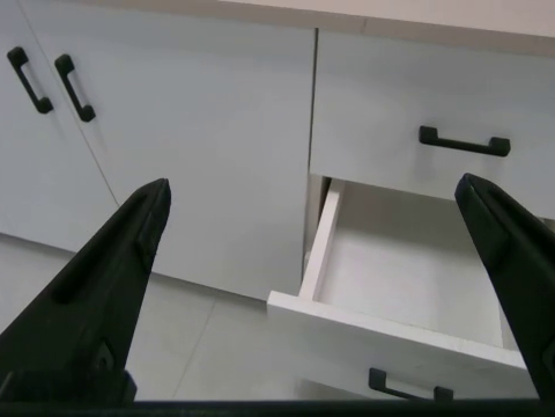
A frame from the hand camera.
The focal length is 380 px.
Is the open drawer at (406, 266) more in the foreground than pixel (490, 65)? no
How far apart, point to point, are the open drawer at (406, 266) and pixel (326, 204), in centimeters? 20.7
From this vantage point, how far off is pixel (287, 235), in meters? 0.683
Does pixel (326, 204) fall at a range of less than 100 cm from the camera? yes
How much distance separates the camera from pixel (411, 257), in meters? 0.674
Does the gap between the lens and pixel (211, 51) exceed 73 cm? no
